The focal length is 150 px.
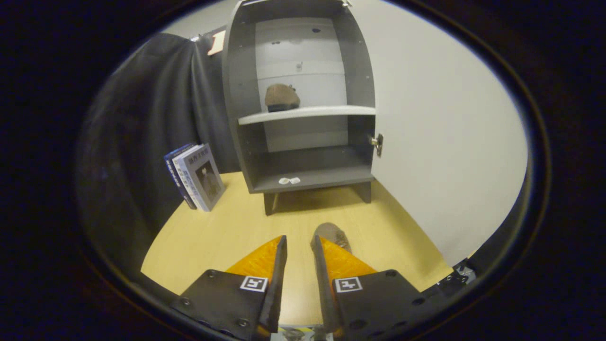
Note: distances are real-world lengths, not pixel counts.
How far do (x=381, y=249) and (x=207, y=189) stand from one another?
62.4cm

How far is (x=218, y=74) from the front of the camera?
528 mm

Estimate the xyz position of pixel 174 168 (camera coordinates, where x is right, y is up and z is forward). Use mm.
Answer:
(-456, 31, 387)

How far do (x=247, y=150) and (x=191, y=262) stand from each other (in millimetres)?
423

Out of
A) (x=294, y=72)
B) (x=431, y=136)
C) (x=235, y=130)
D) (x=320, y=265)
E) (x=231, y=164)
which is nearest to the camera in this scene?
(x=320, y=265)

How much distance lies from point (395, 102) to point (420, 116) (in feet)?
0.264

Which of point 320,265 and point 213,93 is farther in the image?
point 213,93

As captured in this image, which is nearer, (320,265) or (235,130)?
(320,265)

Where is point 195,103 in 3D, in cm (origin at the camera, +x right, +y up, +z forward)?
(-59.3, 44.7, 56.7)

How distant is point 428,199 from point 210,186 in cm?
67.3

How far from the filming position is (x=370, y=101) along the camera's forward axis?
0.359 m

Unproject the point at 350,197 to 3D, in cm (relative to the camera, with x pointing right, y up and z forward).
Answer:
(15.6, -8.5, 54.2)

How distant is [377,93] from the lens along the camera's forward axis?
29.8 centimetres

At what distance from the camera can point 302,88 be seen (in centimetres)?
50.2

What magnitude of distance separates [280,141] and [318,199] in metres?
0.323

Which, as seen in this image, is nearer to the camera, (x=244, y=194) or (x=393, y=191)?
(x=393, y=191)

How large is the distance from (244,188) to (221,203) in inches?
5.16

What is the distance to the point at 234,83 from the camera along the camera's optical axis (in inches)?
10.67

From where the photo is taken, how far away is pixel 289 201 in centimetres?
54.9

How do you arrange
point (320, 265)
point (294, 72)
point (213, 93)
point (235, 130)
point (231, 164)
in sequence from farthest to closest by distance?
1. point (231, 164)
2. point (213, 93)
3. point (294, 72)
4. point (235, 130)
5. point (320, 265)

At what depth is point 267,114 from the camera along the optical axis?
0.311 m

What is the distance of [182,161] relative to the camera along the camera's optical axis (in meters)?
0.371

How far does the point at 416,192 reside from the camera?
0.242m
